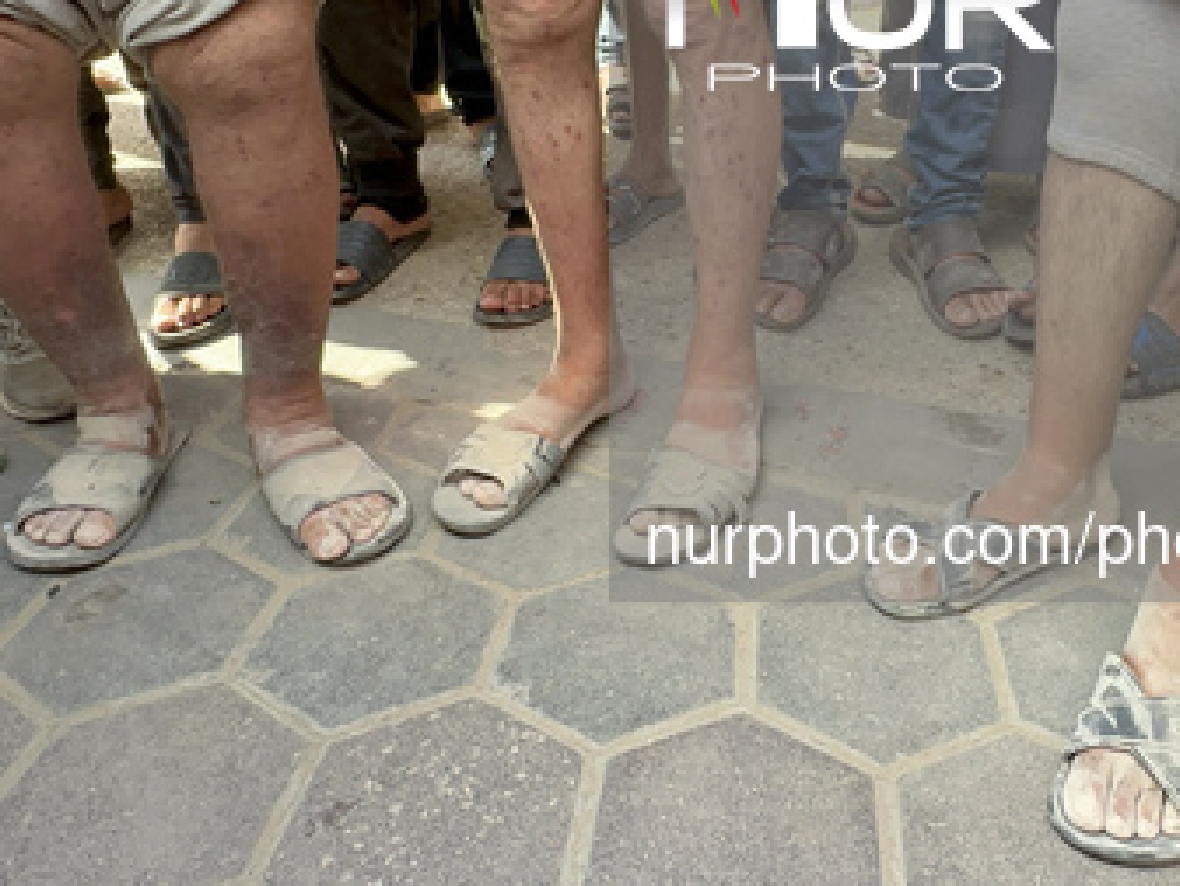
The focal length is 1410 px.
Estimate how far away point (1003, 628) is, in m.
1.158
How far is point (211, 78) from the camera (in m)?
1.209
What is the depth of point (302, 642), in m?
1.181
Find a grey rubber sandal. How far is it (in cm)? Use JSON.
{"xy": [971, 565], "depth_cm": 117.7}
